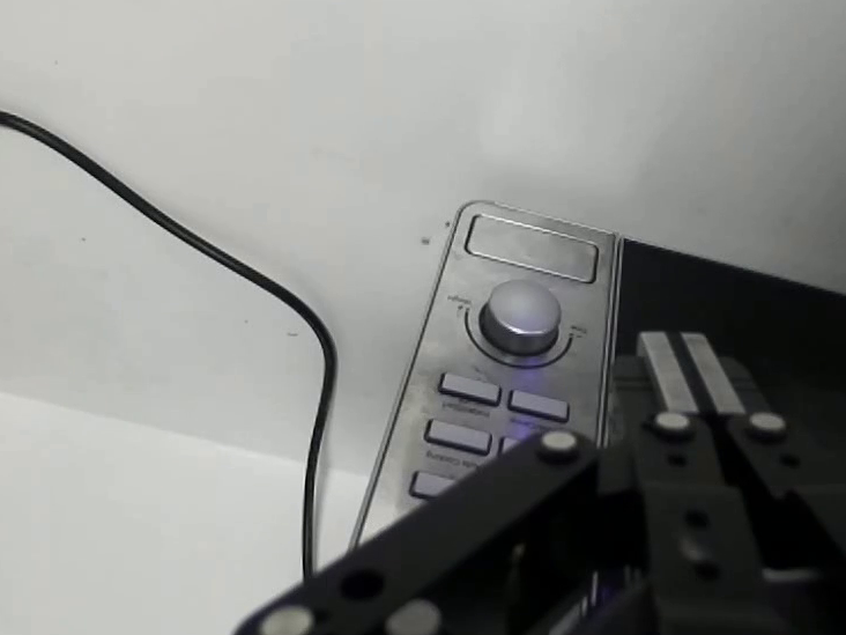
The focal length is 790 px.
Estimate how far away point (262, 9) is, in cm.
33.7
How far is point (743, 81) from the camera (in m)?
0.329
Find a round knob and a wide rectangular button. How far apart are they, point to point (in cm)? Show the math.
Round knob: pixel (517, 316), depth ≈ 31.5 cm
Wide rectangular button: pixel (527, 403), depth ≈ 29.9 cm
Offset in the image plane ≈ 3.3 cm
Depth offset = 31.5 - 29.9 = 1.6 cm
Total distance = √(offset in the image plane² + depth offset²) = √(3.3² + 1.6²) = 3.7 cm
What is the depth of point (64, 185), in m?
0.427
